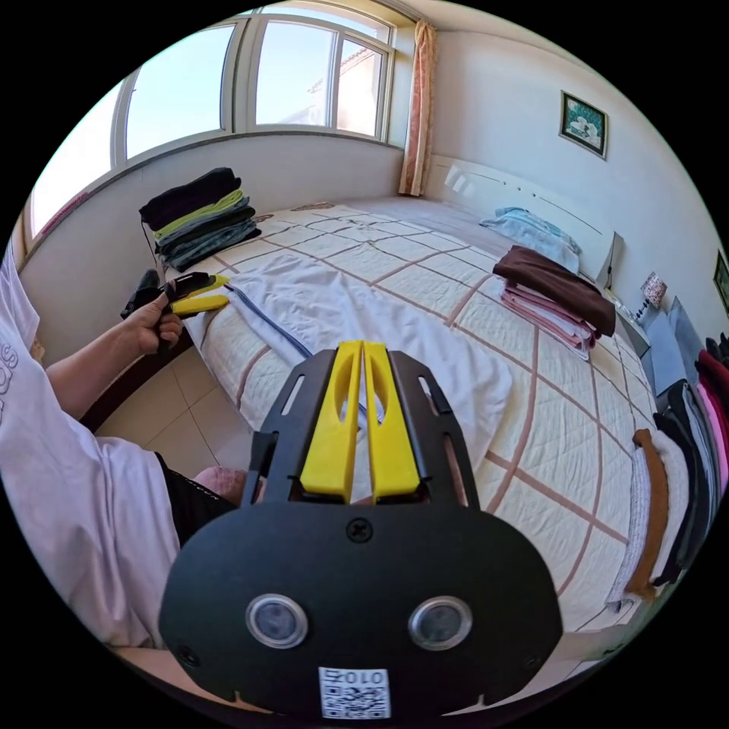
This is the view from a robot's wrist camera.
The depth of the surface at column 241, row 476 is 43.0 cm.
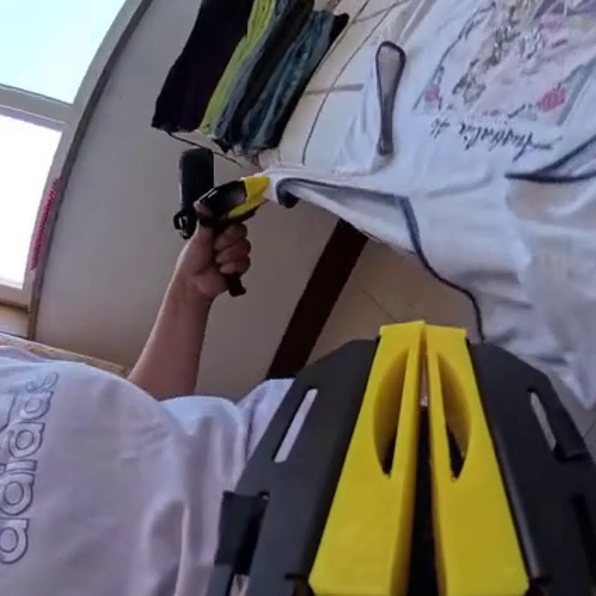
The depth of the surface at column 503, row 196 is 24.0 cm.
